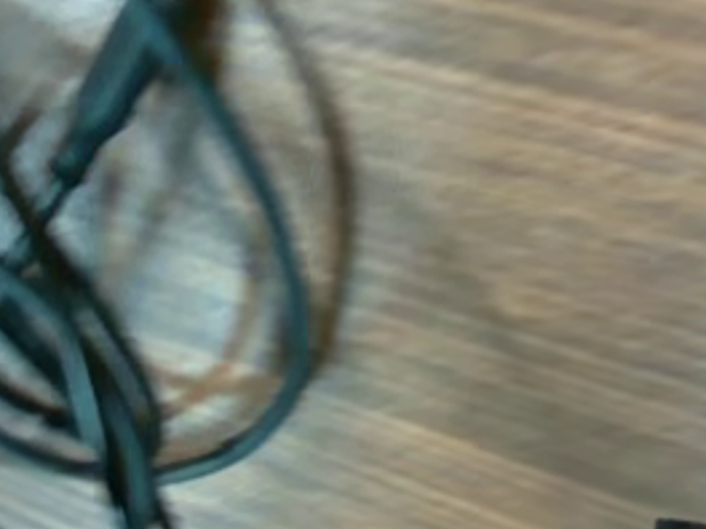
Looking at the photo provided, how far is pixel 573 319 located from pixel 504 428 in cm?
2.5

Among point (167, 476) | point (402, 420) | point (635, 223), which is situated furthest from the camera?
point (167, 476)

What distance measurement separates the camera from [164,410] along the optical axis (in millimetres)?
176

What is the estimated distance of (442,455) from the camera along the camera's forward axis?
158 mm

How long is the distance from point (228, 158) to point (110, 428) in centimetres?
6.2

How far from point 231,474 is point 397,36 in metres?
0.097

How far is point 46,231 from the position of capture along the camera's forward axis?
162 mm

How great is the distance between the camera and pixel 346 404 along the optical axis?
16.0 centimetres

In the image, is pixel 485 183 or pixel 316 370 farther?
pixel 316 370

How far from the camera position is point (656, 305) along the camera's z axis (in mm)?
133

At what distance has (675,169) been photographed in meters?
0.124

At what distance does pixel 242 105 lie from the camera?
141 mm

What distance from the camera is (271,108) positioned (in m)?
0.139

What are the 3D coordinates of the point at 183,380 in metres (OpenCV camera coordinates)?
(-0.034, 0.023, 0.171)

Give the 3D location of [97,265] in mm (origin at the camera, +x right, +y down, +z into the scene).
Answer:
(-50, 0, 165)

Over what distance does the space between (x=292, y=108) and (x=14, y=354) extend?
3.17 inches

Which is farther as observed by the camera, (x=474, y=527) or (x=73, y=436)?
(x=73, y=436)

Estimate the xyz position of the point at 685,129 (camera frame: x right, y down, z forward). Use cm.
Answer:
(4.5, -1.9, 12.1)

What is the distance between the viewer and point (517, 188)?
132 millimetres

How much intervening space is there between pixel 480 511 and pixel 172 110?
0.090 m

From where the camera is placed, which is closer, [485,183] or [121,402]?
[485,183]

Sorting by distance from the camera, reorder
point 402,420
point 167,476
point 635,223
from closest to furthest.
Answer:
point 635,223, point 402,420, point 167,476
